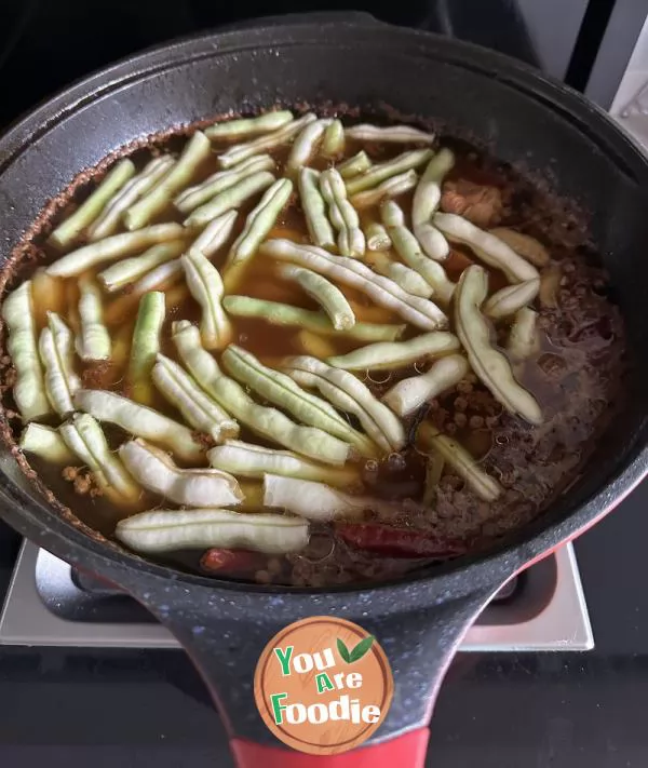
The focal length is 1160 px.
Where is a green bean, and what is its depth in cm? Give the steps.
Pixel: (212, 531)
Edge pixels: (115, 531), (307, 534)
Apparent size = sqrt((307 - 115)^2 + (534 - 531)^2) = 192 px
Real size: about 8.1 cm
Distance = focal length * real size / apparent size = 1160 * 8.1 / 192 = 48.9 cm
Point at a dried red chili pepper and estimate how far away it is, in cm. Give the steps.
Pixel: (399, 541)
Edge pixels: (336, 531), (467, 550)
Apparent size = sqrt((467 - 336)^2 + (550 - 531)^2) = 132 px
Real size: about 5.5 cm
Distance = focal length * real size / apparent size = 1160 * 5.5 / 132 = 48.3 cm
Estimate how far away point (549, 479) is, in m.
0.50
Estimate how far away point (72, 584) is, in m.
0.55
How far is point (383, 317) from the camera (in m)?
0.56
